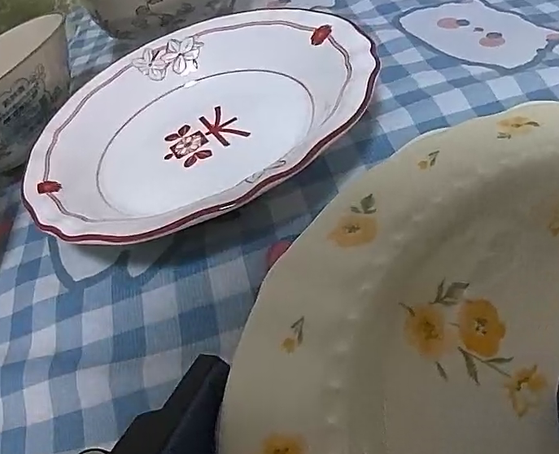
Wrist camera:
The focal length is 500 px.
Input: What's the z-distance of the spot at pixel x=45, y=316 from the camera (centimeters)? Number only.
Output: 19.9
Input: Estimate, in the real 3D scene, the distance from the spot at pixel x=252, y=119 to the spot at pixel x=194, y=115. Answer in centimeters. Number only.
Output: 3.8
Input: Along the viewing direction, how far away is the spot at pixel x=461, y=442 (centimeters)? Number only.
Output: 10.7
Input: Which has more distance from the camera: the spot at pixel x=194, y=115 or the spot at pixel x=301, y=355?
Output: spot at pixel x=194, y=115
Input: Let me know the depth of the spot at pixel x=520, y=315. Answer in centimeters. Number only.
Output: 12.4
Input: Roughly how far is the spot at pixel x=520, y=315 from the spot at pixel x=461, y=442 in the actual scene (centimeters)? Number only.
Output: 4.0
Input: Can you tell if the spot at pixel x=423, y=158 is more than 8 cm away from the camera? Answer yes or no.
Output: yes
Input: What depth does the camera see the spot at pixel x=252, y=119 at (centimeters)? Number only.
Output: 24.4
